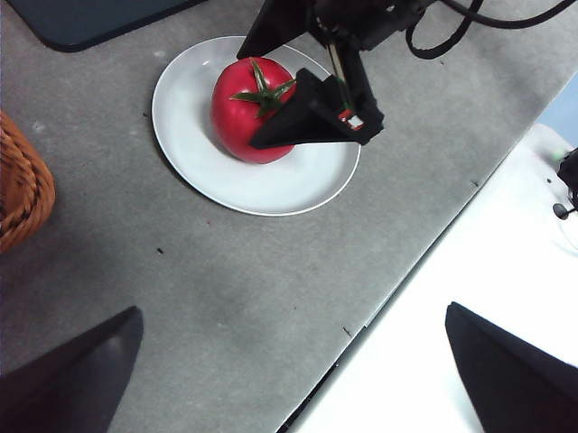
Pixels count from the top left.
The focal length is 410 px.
Q: Distance between the spot at [354, 301] and the spot at [127, 133] please
Report lengths in inches. Just the number.
A: 9.2
Q: The spot at [354, 301] closer than 10 inches to the lens? Return a boolean.
A: false
Q: Give the depth of the spot at [247, 213] relative to the camera. Report lengths in inches. Just the number.
A: 13.1
Q: Measure how far the spot at [349, 188] and the spot at [414, 173] are from each other. Report lengths in inches. Just the number.
A: 3.1
Q: How far off is the spot at [349, 188] from whoever took this picture? Report lengths in inches. Just the number.
A: 15.2
